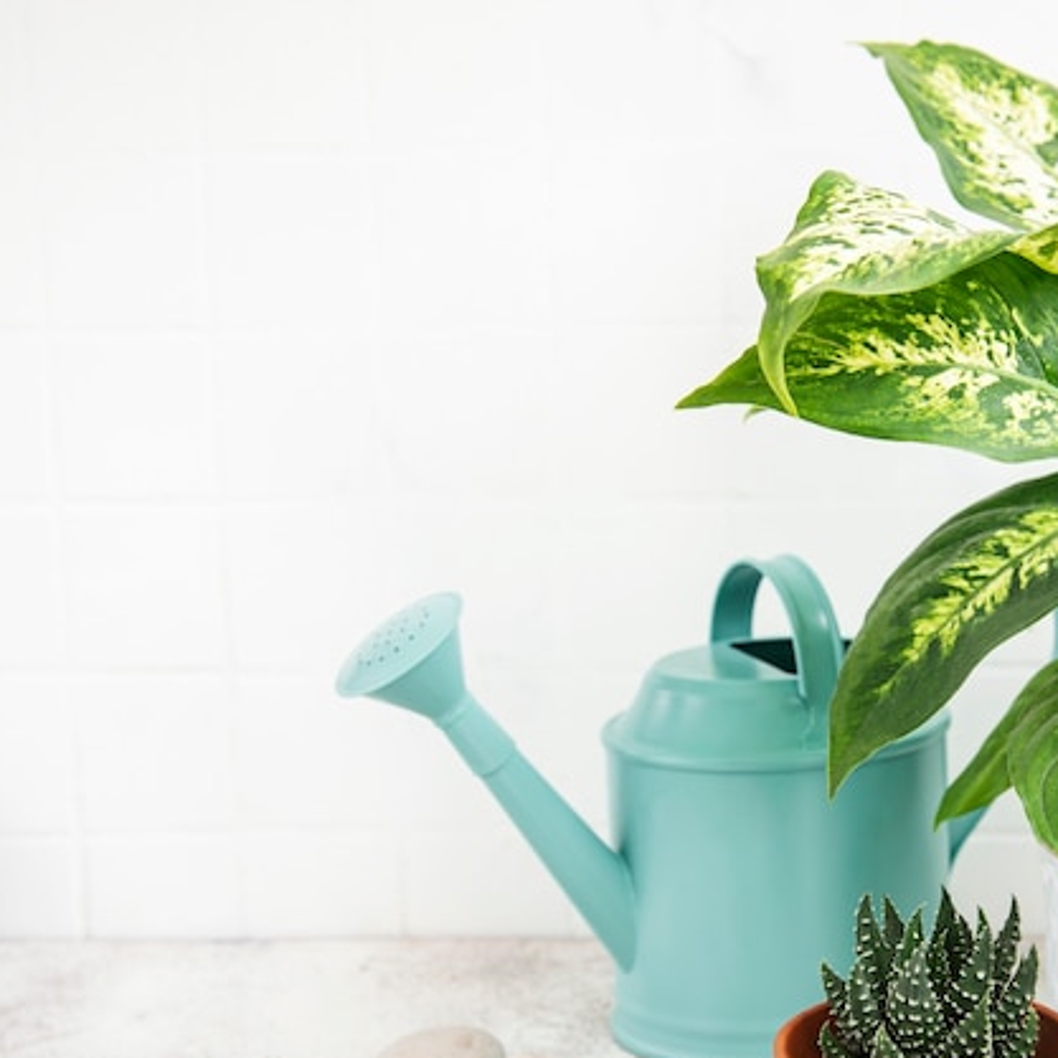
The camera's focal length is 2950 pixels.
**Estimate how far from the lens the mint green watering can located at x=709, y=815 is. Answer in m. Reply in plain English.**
The range from the camera to the mint green watering can located at x=709, y=815 is 1.295 meters.

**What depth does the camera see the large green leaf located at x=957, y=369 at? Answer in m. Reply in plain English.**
The image puts the large green leaf located at x=957, y=369 at a depth of 1.041 meters.

